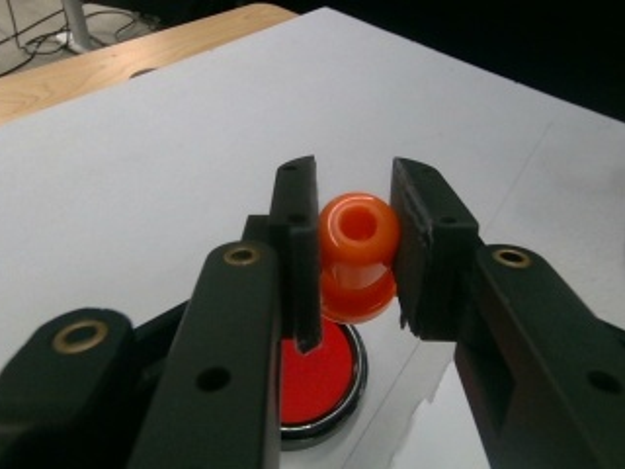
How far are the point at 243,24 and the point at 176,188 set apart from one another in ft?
1.084

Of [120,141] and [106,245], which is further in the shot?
[120,141]

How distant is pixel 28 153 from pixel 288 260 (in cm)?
26.4

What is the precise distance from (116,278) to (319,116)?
0.666ft

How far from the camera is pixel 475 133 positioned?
0.355 meters

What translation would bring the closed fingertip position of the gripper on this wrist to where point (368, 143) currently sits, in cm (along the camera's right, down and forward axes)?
(3.5, -6.5, 21.7)

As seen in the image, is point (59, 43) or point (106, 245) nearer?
point (106, 245)

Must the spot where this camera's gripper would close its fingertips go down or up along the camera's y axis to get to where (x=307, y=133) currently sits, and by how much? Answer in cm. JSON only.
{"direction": "up", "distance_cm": 7.2}

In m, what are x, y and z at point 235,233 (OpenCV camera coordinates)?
(-0.044, -0.001, 0.243)

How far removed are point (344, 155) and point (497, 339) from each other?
25.6 cm

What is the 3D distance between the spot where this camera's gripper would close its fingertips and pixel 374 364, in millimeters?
112

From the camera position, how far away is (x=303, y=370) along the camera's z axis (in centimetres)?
17.8

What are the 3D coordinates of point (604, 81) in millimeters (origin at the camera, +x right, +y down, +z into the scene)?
(335, -176, 473)

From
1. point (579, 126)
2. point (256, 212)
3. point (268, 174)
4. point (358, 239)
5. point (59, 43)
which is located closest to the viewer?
point (358, 239)

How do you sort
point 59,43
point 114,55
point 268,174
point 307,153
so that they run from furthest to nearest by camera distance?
point 59,43
point 114,55
point 307,153
point 268,174

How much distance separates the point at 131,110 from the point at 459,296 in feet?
0.996

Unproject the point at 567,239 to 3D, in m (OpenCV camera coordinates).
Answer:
(0.168, 0.003, 0.274)

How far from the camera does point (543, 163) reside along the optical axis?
13.23 inches

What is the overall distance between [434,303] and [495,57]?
52.7 centimetres

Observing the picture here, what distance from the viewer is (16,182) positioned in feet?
0.819

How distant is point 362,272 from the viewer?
9.6 cm

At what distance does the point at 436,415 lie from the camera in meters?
0.182

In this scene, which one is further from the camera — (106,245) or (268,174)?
(268,174)

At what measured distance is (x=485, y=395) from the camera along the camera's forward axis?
7.0cm

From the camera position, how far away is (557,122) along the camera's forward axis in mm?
388

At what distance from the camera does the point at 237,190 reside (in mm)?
268

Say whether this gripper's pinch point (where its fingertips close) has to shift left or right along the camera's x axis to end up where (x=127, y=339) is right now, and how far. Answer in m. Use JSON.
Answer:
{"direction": "left", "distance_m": 0.034}
